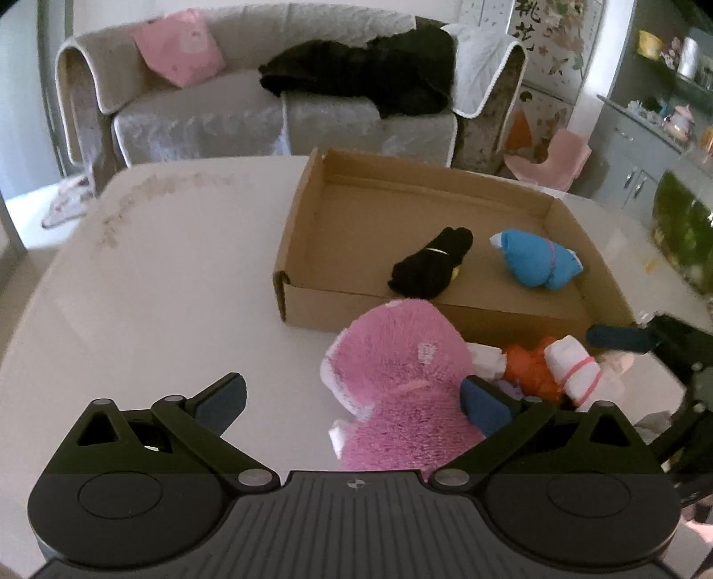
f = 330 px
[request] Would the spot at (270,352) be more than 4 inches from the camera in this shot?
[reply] yes
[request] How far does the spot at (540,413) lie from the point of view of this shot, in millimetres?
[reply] 83 millimetres
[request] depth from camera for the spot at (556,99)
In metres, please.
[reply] 1.120 metres
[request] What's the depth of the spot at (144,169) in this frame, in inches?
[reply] 15.6 inches
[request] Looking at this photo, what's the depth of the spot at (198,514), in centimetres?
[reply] 4.6 centimetres
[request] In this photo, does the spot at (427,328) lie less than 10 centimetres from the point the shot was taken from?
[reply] no
